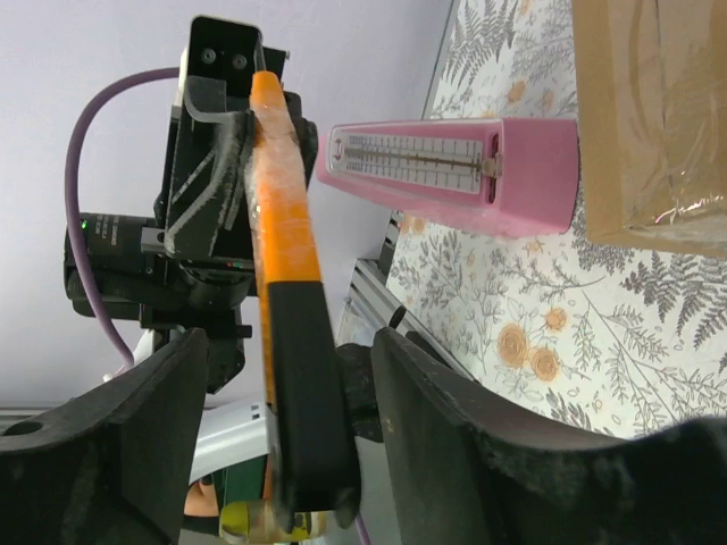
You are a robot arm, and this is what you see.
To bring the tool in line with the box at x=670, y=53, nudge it right.
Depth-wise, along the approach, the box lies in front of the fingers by 12.0 cm.
